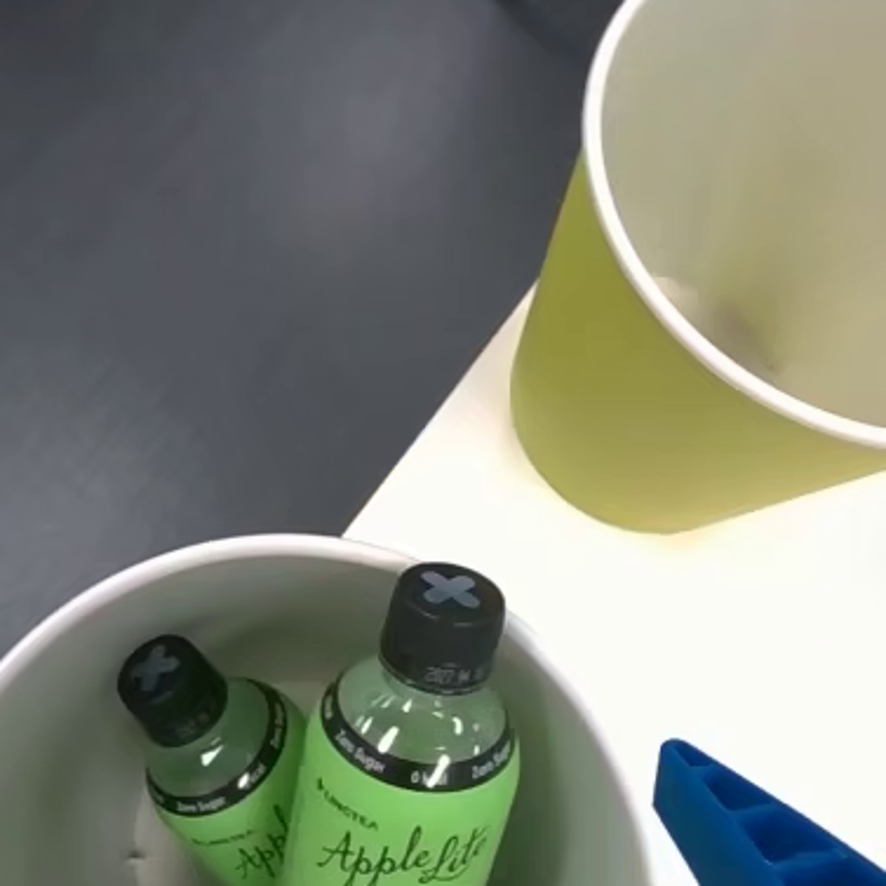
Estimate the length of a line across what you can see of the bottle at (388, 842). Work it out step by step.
Actual size: about 6.0 cm
Edges: (294, 811), (488, 875)
Size in pixels = sqrt((488 - 294)^2 + (875 - 811)^2) = 204 px
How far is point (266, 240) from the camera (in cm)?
139.9
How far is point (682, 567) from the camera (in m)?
0.505
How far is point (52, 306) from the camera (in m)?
1.359
